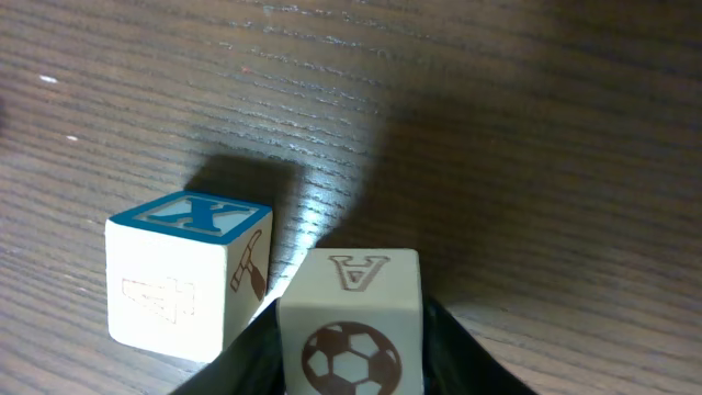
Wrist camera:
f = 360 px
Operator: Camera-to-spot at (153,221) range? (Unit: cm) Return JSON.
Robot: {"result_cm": 8}
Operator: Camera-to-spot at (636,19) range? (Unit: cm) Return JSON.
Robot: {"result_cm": 8}
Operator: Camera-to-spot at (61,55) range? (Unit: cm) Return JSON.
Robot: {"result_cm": 10}
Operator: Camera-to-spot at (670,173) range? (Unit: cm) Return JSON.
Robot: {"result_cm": 8}
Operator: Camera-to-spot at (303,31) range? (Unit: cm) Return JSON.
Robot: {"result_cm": 9}
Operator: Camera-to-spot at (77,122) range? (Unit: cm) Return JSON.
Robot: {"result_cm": 11}
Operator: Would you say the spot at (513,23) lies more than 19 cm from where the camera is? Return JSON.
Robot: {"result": false}
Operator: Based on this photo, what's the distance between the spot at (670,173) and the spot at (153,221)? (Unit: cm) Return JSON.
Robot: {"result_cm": 12}
